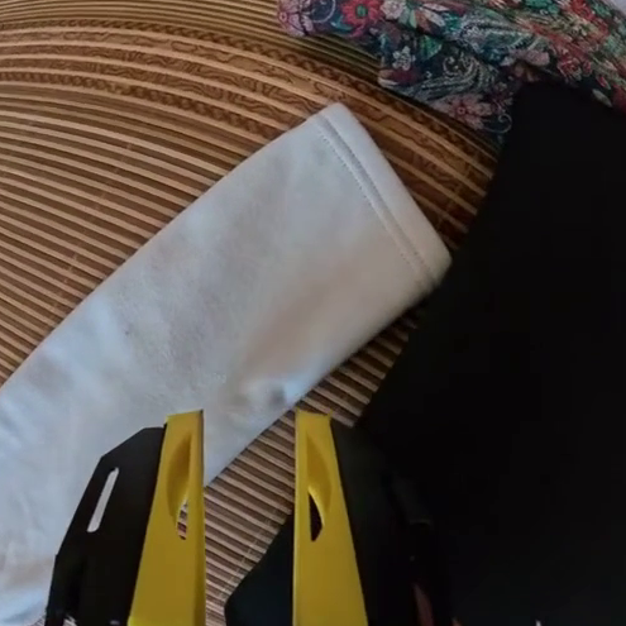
Which is closer to where the photo was taken from, point column 484, row 367 or point column 466, row 180?
A. point column 466, row 180 B. point column 484, row 367
Answer:
B.
What's the distance from my viewpoint to point column 181, row 186?
A. 9.5 cm B. 40.7 cm C. 83.9 cm D. 19.7 cm
Answer:
D.
Could you work out the distance between point column 181, row 186 and point column 152, row 143?
A. 6.4 cm B. 3.8 cm
Answer:
B.
How far is point column 484, row 367 to point column 466, row 180?
A. 17.8 cm B. 11.1 cm
Answer:
B.
From this vantage point, how far off is point column 152, row 143?
A. 5.7 cm B. 19.9 cm C. 3.0 cm D. 10.6 cm
Answer:
B.
